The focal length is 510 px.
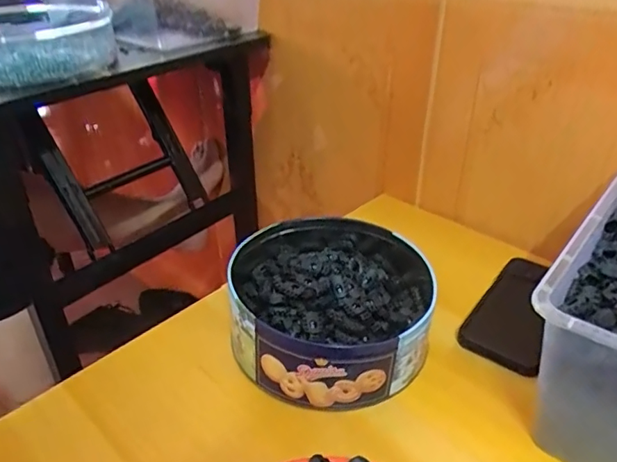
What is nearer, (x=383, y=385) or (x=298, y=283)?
(x=383, y=385)

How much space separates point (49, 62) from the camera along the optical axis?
1.812 ft

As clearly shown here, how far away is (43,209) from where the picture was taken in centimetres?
76.4

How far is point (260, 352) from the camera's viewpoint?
42.2cm

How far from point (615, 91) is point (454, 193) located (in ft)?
0.71

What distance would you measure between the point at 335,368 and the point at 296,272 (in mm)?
115

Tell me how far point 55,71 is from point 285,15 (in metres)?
0.29

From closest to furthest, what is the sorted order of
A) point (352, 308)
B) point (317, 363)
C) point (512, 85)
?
point (317, 363) < point (352, 308) < point (512, 85)

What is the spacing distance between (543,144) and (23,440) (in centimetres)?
58.4

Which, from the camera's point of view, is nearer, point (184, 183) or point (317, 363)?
point (317, 363)

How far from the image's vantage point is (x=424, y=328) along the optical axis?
42.6cm

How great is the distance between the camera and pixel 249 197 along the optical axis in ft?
2.78

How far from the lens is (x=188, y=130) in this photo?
1.03m

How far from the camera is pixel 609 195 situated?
17.77 inches

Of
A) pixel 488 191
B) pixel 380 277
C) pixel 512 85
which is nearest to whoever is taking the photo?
pixel 380 277

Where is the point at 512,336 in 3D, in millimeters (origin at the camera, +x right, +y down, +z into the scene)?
(195, 101, 493)

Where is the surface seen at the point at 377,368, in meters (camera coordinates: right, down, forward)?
(0.055, 0.109, 0.409)

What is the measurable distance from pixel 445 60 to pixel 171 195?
516 mm

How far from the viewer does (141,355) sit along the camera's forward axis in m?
0.48

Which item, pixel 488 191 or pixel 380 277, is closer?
pixel 380 277

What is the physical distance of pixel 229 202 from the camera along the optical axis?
2.737 feet

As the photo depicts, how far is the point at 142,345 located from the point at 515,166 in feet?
1.51

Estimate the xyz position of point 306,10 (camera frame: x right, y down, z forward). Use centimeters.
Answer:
(-0.3, -27.2, 63.5)
